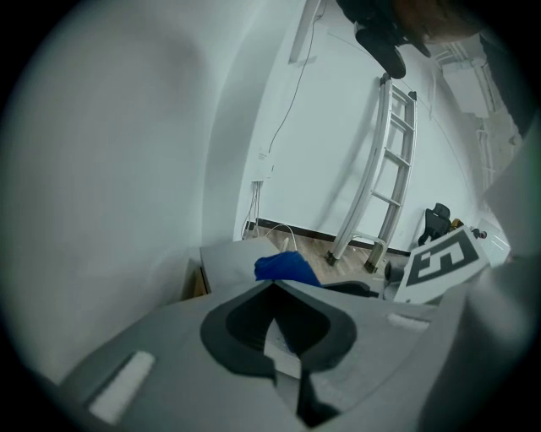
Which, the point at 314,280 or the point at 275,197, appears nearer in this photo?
the point at 314,280

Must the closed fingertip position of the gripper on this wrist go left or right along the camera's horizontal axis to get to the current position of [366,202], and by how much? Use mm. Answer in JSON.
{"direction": "right", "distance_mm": 715}

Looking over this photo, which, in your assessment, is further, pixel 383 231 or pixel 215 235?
pixel 383 231

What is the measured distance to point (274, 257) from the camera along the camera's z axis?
0.155 m

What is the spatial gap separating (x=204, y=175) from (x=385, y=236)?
1.411m

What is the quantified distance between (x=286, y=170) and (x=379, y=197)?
2.704ft

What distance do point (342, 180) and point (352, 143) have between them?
14.51 inches

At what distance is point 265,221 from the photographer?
4.039 feet

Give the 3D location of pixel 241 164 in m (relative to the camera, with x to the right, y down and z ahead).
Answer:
(-0.088, -0.142, 0.334)

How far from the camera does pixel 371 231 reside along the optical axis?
133.6 cm

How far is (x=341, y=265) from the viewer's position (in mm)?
1025

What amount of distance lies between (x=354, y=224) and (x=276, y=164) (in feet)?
2.615

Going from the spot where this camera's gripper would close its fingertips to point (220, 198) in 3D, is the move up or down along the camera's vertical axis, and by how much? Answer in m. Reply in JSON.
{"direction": "up", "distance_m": 0.106}

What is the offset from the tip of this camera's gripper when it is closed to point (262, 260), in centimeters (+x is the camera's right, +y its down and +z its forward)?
(-2.1, 0.4, 4.7)

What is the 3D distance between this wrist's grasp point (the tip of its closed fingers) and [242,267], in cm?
21.9

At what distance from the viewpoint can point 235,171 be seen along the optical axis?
34.0 centimetres

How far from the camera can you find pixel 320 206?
119.7 centimetres

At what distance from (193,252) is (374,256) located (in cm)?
141.8

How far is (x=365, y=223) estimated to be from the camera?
1284 mm

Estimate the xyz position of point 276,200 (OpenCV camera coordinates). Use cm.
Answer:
(3.6, -14.2, 115.4)

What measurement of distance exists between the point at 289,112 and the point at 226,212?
969 millimetres

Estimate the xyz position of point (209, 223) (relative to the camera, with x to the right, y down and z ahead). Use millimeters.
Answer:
(-214, 25, 401)

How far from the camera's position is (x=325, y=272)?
0.904 metres

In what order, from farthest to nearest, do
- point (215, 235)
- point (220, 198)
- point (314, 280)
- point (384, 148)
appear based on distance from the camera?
point (384, 148) > point (215, 235) > point (220, 198) > point (314, 280)

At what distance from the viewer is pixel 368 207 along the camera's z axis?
1205 mm

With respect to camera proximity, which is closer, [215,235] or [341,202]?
[215,235]

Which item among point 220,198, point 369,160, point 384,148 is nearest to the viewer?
point 220,198
